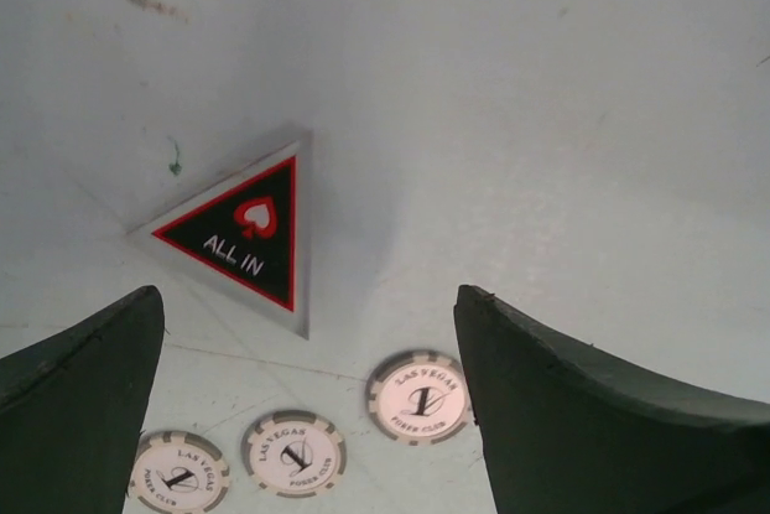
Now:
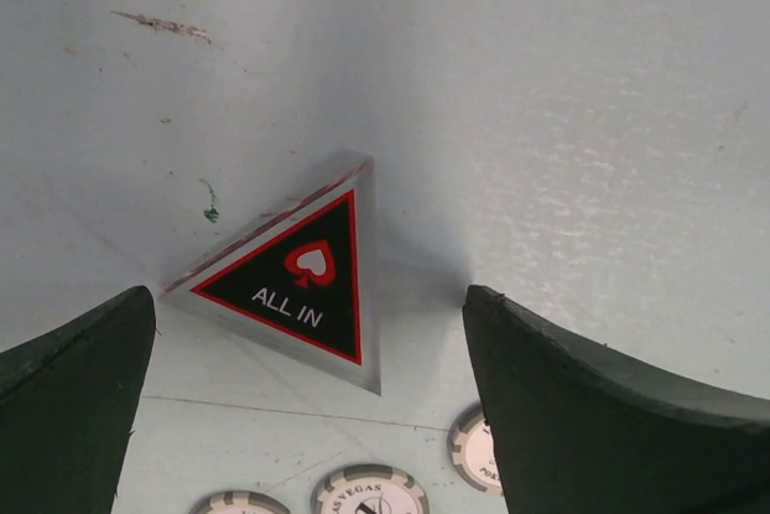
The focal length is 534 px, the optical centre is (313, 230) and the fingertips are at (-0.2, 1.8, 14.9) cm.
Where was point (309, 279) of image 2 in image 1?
[254, 230]
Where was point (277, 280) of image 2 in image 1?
[227, 230]
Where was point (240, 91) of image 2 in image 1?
[208, 65]
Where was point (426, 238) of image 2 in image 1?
[354, 202]
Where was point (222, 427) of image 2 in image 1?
[166, 367]
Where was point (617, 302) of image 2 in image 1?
[509, 271]
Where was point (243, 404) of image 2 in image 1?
[187, 344]
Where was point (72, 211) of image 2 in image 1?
[54, 155]
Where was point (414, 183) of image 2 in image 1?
[346, 155]
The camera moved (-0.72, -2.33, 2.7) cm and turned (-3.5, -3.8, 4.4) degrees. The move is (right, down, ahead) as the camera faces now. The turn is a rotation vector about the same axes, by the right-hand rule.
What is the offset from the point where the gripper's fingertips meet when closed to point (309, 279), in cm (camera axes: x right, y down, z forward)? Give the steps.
Match in image 1: (254, 230)
Lens distortion: small
Without the rotation = (254, 230) rotated by (3.5, 3.8, -4.4) degrees = (288, 201)
Disparity in y = 201 - 279 = -78 px
Pixels from centre = 201 - 230 = -29 px
Depth = (focal length * move down - pixels from centre * move ahead) / disparity = (534 * (-2.33) - (-29) * 2.7) / (-78) = (-1244.22 - (-78.3)) / (-78) = -1165.92 / (-78) = 14.9 cm
Right of the camera = (x - centre x) * depth / focal length = (309 - 313) * 14.9 / 534 = -0.1 cm
Down from the camera = (y - centre y) * depth / focal length = (279 - 230) * 14.9 / 534 = 1.4 cm
Offset = (right, down, depth) - fingertips = (-0.1, 1.4, 14.9) - (-0.2, 1.8, 14.9) = (0.1, -0.4, 0.0) cm
Is that point where the fingertips would close? yes
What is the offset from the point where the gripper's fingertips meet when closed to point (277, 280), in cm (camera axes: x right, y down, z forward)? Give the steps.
Match in image 1: (227, 230)
Lens distortion: small
Without the rotation = (227, 230) rotated by (3.5, 3.8, -4.4) degrees = (262, 203)
Disparity in y = 203 - 280 = -77 px
Pixels from centre = 203 - 230 = -27 px
Depth = (focal length * move down - pixels from centre * move ahead) / disparity = (534 * (-2.33) - (-27) * 2.7) / (-77) = (-1244.22 - (-72.9)) / (-77) = -1171.32 / (-77) = 15.2 cm
Right of the camera = (x - centre x) * depth / focal length = (277 - 313) * 15.2 / 534 = -1.0 cm
Down from the camera = (y - centre y) * depth / focal length = (280 - 230) * 15.2 / 534 = 1.4 cm
Offset = (right, down, depth) - fingertips = (-1.0, 1.4, 15.2) - (-0.2, 1.8, 14.9) = (-0.8, -0.4, 0.3) cm
Is that point where the fingertips would close? yes
